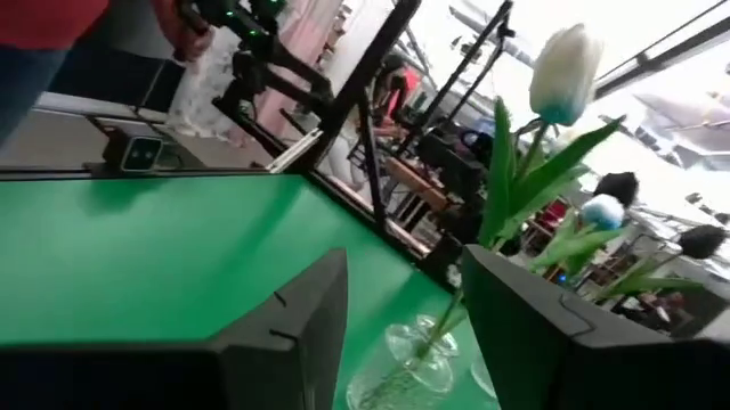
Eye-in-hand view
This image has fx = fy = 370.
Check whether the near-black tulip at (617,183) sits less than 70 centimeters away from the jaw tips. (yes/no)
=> yes
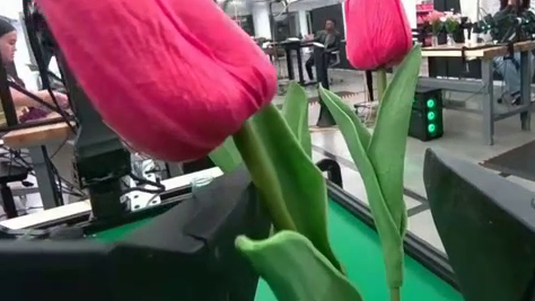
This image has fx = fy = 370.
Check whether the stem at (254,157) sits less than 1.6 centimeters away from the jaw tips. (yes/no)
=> no
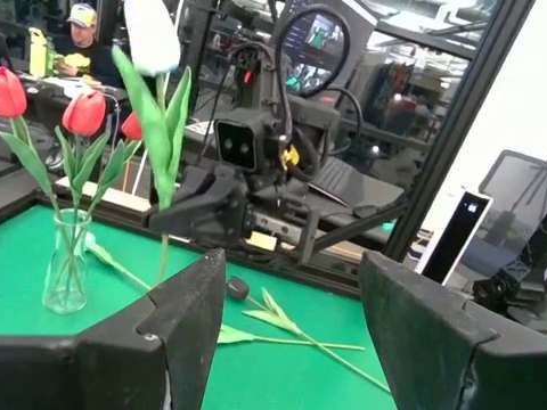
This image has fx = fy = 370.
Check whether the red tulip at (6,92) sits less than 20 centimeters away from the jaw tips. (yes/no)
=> no
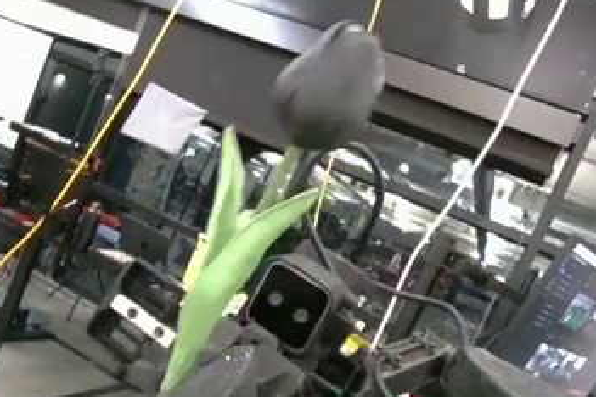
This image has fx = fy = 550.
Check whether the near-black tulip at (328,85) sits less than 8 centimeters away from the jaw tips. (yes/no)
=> no
